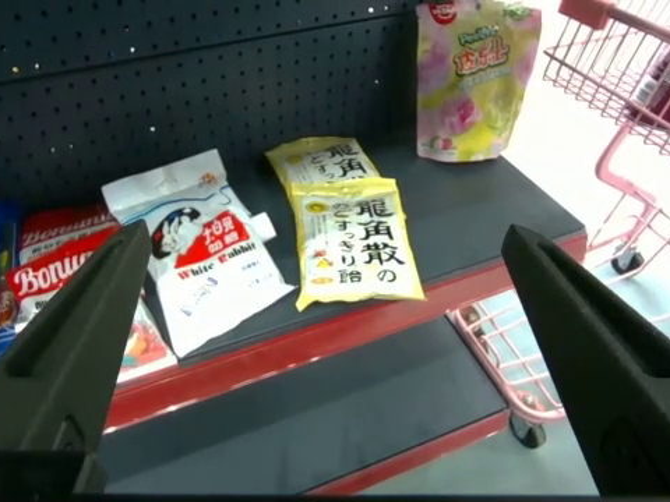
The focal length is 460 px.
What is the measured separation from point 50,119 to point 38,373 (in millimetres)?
519

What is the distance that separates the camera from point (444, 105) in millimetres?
610

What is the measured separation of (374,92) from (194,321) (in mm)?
414

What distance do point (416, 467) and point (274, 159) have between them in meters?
0.621

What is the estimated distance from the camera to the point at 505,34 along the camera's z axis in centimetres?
59.2

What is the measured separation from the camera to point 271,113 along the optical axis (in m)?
0.604

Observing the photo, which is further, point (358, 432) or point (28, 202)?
point (358, 432)

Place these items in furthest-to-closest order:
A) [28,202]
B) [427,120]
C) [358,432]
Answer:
[358,432]
[427,120]
[28,202]

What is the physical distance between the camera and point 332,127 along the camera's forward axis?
2.163 ft

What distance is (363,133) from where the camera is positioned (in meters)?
0.684

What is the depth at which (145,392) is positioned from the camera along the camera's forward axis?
15.76 inches

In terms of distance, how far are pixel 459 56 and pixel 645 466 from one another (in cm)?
58.7

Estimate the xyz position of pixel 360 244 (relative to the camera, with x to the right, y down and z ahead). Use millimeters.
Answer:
(27, -6, 499)

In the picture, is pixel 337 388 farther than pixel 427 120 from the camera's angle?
Yes

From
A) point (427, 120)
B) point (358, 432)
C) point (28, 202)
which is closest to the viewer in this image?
point (28, 202)

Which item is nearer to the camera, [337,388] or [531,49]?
[531,49]

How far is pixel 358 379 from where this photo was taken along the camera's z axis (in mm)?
820

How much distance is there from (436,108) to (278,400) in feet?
1.738

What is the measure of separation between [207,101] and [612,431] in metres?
0.556

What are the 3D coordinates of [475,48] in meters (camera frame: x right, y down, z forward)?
(0.173, -0.252, 0.587)

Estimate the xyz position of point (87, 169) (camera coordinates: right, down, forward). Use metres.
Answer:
(-0.306, -0.101, 0.539)

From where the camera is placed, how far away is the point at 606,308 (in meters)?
0.101

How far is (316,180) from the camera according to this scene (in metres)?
0.576
